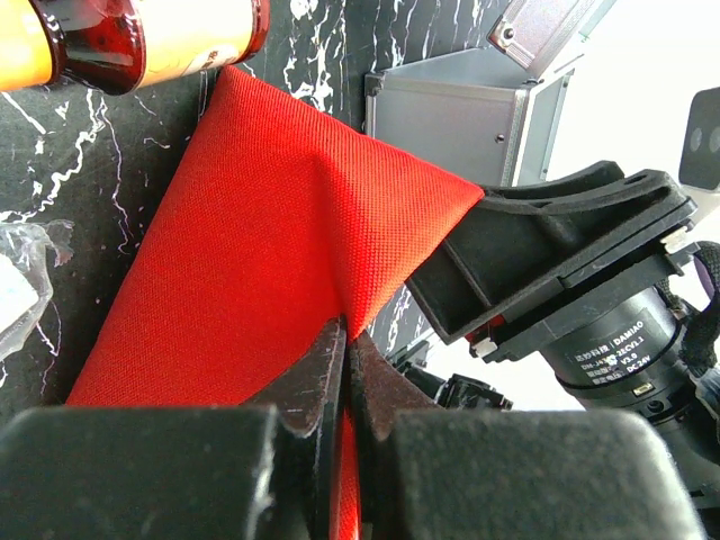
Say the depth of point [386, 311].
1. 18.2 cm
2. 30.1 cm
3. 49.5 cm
3
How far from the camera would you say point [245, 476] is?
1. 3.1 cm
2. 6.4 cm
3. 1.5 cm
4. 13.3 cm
1
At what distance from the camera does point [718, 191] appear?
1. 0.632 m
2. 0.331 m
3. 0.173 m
3
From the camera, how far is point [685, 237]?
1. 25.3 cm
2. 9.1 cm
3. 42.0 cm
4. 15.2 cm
4
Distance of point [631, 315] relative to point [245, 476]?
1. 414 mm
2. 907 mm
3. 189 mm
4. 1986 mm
3
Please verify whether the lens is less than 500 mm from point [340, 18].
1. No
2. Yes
2
